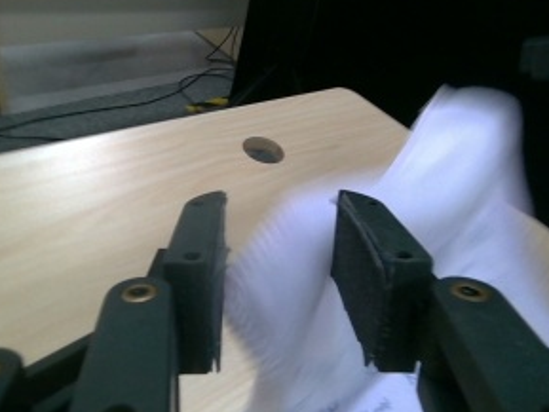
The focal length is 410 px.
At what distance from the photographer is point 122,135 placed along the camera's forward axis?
41.9cm

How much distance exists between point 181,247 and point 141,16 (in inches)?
63.77

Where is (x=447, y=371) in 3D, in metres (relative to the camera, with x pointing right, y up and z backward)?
(0.028, -0.027, -0.069)

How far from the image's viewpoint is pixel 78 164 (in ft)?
1.222

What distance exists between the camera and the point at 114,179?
14.69 inches

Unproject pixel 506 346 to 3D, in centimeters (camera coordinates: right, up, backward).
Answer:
(3.2, -1.9, -5.9)

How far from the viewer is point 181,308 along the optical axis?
73 millimetres

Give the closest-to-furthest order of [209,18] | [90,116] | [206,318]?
[206,318] < [90,116] < [209,18]

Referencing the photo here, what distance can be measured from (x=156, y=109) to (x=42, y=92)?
1.406 ft

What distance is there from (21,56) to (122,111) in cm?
47.9

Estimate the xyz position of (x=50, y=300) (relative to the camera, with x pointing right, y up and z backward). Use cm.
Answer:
(-15.5, -6.6, -27.3)

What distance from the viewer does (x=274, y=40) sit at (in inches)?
54.70

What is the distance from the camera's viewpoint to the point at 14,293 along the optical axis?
0.269 m

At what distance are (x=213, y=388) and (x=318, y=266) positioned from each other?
7.49 inches

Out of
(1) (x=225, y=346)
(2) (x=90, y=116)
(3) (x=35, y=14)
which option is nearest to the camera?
(1) (x=225, y=346)

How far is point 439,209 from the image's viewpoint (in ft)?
0.546

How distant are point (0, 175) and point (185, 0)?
1.433m

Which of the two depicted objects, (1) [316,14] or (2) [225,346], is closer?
(2) [225,346]

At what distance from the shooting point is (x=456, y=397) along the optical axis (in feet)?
0.220

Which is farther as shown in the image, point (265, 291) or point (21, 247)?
point (21, 247)

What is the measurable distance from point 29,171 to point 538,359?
0.389 metres

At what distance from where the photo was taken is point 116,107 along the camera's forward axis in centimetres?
157.1

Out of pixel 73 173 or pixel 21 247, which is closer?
pixel 21 247
